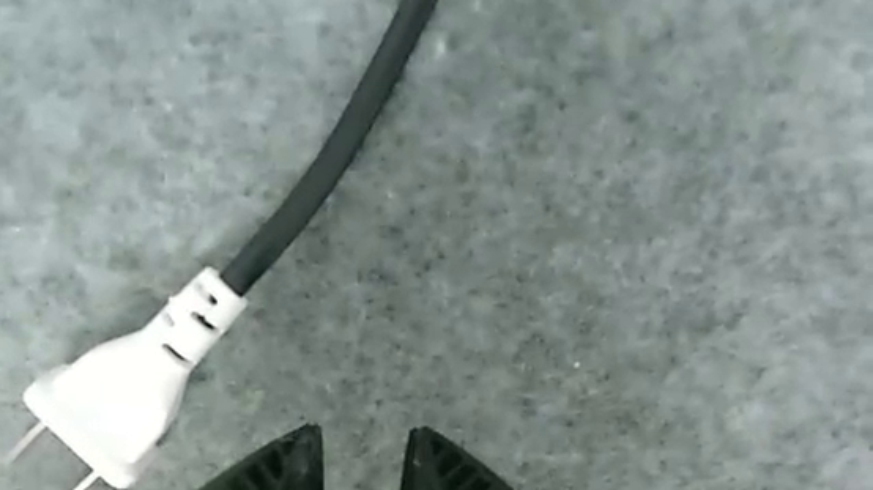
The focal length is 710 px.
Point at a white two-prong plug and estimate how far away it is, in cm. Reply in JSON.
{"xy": [107, 404], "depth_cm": 12.1}
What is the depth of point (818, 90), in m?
0.126
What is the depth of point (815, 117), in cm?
12.7
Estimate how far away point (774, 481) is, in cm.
13.6
